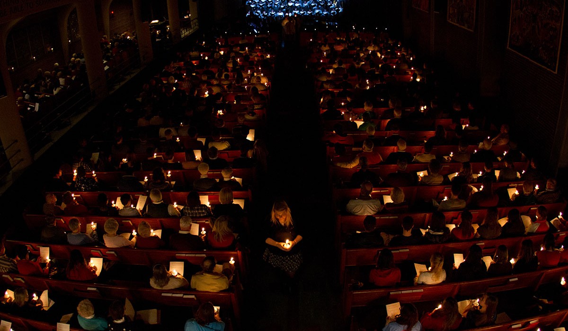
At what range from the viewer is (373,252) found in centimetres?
716

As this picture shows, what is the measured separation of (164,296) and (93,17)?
1277 centimetres

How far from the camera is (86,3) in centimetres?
1544

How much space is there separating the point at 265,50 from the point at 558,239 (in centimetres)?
1470

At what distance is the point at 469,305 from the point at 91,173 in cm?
774

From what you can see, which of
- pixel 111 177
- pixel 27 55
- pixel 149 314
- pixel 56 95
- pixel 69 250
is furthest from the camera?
pixel 27 55

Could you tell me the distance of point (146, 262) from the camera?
7.38m

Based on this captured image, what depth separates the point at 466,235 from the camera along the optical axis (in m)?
7.18

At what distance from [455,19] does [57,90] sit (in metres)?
14.6

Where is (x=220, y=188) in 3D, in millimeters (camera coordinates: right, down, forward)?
(-1207, 438, 8852)

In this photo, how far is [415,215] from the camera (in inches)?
307

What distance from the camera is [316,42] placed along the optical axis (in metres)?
21.9

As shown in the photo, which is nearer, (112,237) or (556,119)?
(112,237)

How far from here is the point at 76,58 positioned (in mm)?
19641

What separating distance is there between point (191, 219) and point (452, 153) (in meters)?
5.96

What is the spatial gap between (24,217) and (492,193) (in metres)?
8.57

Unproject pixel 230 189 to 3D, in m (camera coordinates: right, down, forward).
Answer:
(-0.93, 0.41, 8.04)

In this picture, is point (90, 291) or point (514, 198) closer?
point (90, 291)

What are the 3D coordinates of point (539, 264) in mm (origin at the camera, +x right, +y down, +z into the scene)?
(3763, 1459, 6816)

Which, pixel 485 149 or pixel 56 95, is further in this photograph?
pixel 56 95

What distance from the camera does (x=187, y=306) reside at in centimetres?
673

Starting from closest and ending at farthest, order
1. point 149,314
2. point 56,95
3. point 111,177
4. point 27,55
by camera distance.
point 149,314, point 111,177, point 56,95, point 27,55

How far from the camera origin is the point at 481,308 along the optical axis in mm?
5844
